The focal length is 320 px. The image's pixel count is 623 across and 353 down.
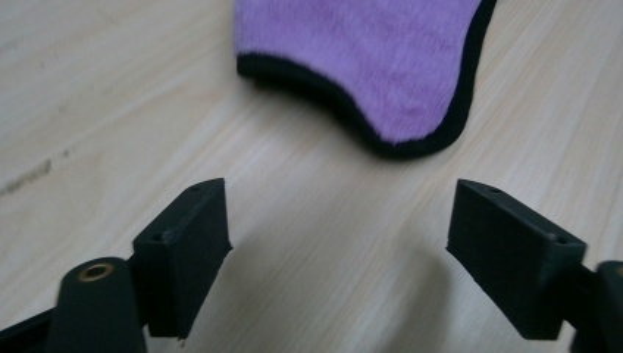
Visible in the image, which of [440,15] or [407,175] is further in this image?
[440,15]

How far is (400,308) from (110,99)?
148mm

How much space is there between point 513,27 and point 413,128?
9.9cm

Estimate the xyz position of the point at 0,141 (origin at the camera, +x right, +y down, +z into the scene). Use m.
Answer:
(-0.128, -0.014, 0.131)

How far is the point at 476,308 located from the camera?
10.2cm

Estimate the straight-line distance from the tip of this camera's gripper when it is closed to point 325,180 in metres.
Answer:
0.013

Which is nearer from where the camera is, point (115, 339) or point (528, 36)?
point (115, 339)

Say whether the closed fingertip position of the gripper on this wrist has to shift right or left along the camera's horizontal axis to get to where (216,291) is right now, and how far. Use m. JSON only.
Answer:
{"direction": "left", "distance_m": 0.041}

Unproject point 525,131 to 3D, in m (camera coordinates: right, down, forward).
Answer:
(0.092, -0.020, 0.137)

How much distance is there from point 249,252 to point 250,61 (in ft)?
0.248

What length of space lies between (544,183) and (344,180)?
0.079 metres

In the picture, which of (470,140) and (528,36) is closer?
(470,140)

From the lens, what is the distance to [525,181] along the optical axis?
125mm

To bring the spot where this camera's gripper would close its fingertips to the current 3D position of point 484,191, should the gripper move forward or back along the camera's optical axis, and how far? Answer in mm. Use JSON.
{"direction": "back", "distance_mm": 32}

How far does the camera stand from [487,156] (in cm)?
13.1

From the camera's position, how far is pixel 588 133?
13.7 cm

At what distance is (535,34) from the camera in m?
0.169

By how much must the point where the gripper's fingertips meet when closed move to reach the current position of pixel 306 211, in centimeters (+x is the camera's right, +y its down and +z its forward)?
(-1.2, 0.5, 0.5)

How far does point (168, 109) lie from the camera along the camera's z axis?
140mm

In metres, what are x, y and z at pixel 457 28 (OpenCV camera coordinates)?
(0.074, -0.075, 0.161)

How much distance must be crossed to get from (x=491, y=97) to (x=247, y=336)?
14.2 cm

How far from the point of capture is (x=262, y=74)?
0.131 meters

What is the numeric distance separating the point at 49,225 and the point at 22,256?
12 millimetres

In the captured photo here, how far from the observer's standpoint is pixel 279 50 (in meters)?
0.132

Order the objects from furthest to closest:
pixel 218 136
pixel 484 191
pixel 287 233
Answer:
pixel 218 136, pixel 287 233, pixel 484 191

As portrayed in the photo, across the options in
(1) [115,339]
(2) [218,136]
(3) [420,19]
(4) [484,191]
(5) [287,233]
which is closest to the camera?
(1) [115,339]

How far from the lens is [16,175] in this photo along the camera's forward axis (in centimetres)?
12.3
